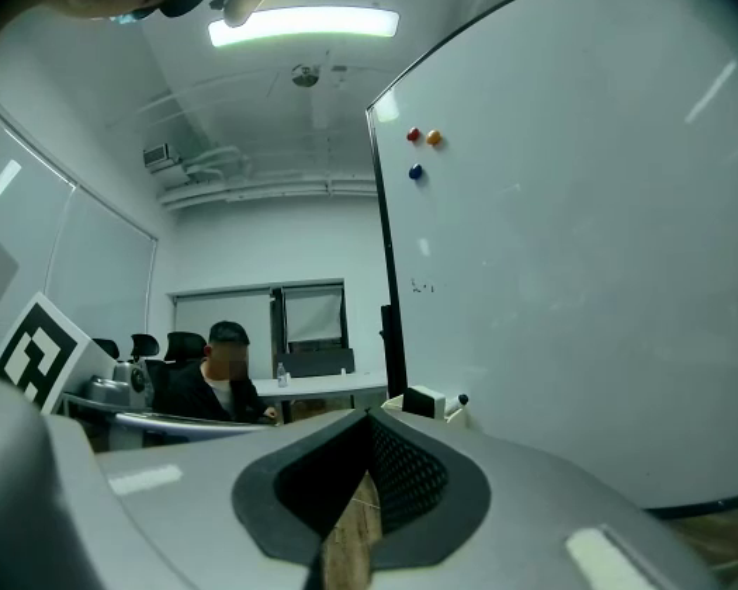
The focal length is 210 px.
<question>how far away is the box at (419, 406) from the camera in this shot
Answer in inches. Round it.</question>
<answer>around 9 inches</answer>
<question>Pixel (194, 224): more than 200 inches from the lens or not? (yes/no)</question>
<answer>no</answer>
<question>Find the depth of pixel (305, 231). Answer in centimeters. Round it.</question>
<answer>around 231 centimeters</answer>
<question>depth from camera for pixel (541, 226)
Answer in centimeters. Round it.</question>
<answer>around 21 centimeters</answer>
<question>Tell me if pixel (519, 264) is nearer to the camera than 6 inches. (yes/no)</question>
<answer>no</answer>
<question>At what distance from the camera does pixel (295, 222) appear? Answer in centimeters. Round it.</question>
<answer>around 231 centimeters</answer>
